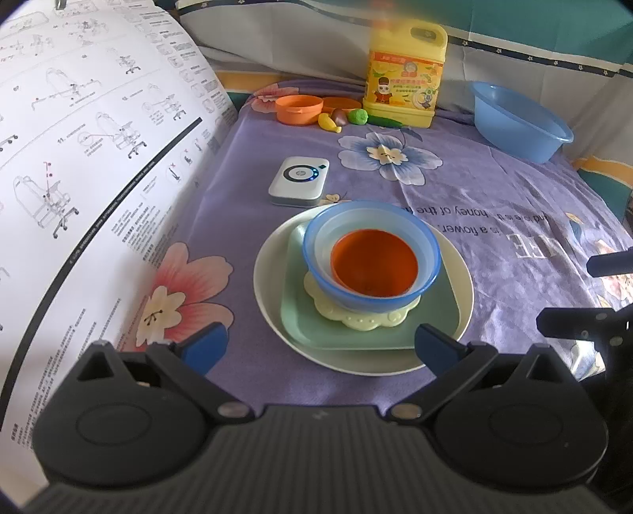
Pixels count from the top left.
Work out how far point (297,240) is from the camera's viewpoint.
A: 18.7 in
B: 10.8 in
B
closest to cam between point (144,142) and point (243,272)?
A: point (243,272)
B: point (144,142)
A
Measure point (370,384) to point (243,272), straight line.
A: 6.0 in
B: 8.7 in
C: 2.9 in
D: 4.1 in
A
